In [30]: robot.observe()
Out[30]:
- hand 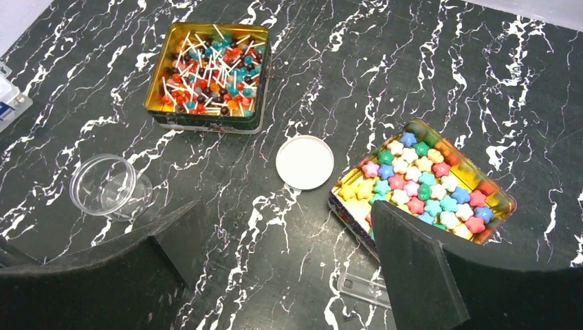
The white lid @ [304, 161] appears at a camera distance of 45.1 cm.
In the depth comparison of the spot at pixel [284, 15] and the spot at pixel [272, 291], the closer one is the spot at pixel [272, 291].
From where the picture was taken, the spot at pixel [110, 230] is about 43.1 cm away.
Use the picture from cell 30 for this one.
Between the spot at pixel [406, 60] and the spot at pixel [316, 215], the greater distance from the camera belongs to the spot at pixel [406, 60].
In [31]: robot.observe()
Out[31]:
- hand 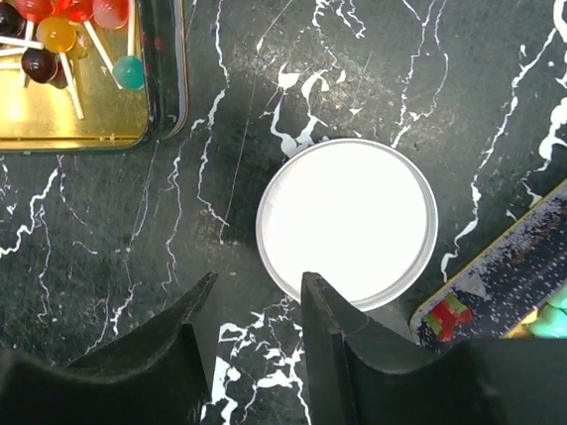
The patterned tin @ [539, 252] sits 18.7 cm from the camera.
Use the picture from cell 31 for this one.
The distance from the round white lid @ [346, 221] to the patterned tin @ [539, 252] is 8.4 cm.
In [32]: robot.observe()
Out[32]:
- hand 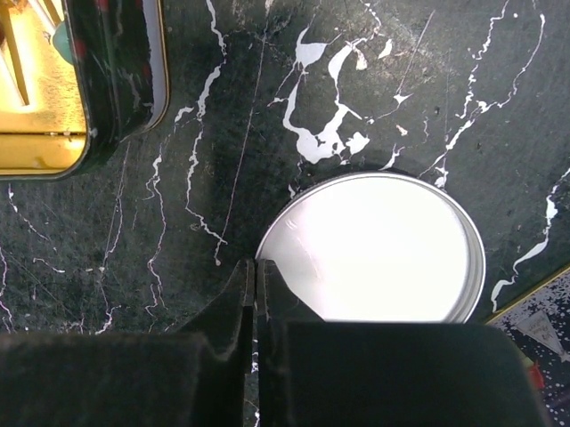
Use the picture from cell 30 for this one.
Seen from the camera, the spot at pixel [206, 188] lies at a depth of 44.7 cm.
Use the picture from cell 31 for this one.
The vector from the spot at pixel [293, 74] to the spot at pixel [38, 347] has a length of 19.7 cm.
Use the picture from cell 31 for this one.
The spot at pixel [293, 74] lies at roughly 19.7 cm from the camera.
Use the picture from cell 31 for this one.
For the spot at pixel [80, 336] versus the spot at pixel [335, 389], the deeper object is the spot at pixel [80, 336].
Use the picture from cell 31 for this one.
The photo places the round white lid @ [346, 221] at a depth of 21.3 cm.
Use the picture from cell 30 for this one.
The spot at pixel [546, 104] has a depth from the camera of 46.9 cm.
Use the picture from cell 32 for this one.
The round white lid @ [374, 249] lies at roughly 15.1 cm from the camera.
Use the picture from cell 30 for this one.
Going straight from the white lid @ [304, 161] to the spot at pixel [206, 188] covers 15.3 cm.
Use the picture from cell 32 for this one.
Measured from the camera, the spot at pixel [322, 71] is 12.7 cm away.
